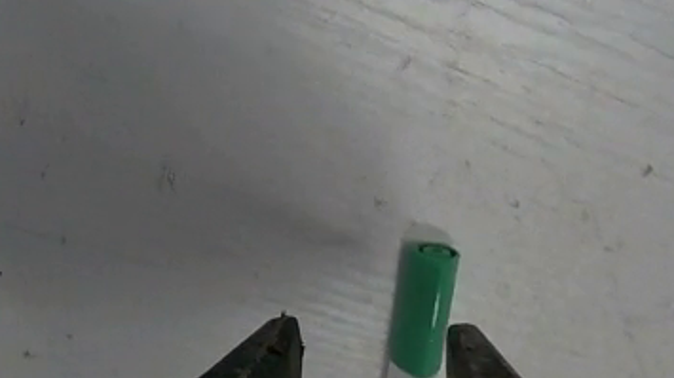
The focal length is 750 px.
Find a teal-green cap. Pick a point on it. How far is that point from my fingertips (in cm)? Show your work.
Where the fingertips would meet: pixel (371, 340), depth ≈ 14.9 cm
Teal-green cap: pixel (426, 263), depth ≈ 17.2 cm
Ahead = object depth - fingertip depth = 17.2 - 14.9 = 2.3 cm
Right of the fingertips ≈ 1.2 cm
Down from the fingertips ≈ -1.5 cm
Distance = √(ahead² + right² + down²) = √(2.3² + 1.2² + (-1.5)²) = 3.0 cm
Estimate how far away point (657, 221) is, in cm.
18.7
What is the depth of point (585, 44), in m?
0.167
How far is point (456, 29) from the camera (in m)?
0.160
